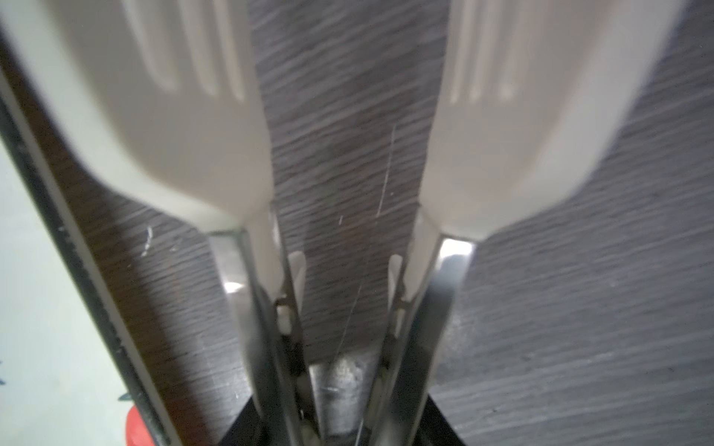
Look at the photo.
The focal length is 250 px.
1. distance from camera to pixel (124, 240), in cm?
About 9.5 centimeters.
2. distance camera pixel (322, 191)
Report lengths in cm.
The depth is 8.6 centimeters.
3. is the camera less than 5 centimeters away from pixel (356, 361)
Nope
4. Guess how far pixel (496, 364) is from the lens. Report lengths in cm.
About 9.2 centimeters from the camera.
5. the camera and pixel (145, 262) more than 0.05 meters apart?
Yep
